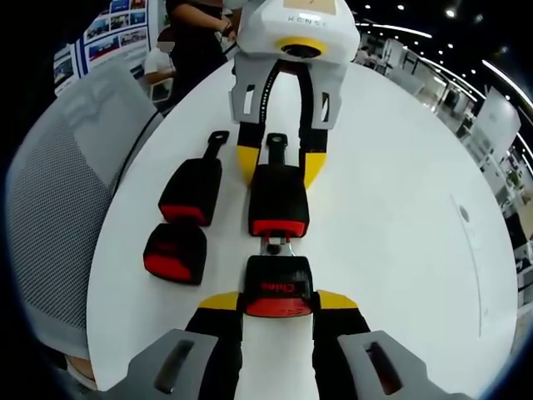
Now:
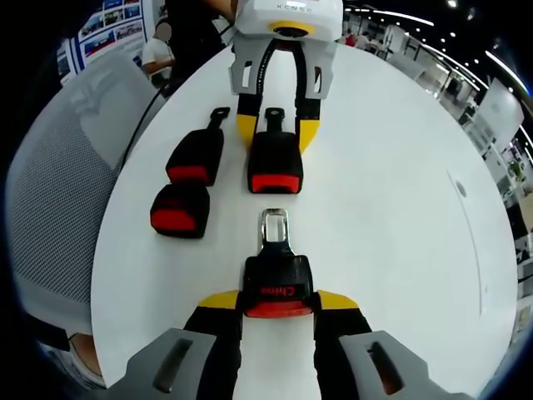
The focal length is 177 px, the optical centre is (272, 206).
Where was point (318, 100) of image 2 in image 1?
[325, 130]
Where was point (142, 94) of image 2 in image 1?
[139, 108]
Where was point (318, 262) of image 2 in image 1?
hidden
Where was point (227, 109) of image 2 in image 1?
[226, 133]
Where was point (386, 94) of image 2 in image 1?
[389, 114]
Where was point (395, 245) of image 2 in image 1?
[398, 285]
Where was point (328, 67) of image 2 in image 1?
[336, 92]
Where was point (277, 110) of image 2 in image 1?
[280, 136]
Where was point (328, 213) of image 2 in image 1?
[333, 257]
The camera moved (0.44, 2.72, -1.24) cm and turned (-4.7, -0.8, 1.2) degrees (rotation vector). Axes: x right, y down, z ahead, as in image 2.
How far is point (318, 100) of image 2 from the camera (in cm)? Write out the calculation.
In image 1: (325, 130)
Lens distortion: too large to triangulate
Estimated depth ≈ 15.5 cm
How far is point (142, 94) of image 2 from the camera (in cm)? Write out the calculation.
In image 1: (139, 108)
Lens distortion: too large to triangulate
Estimated depth ≈ 22.9 cm
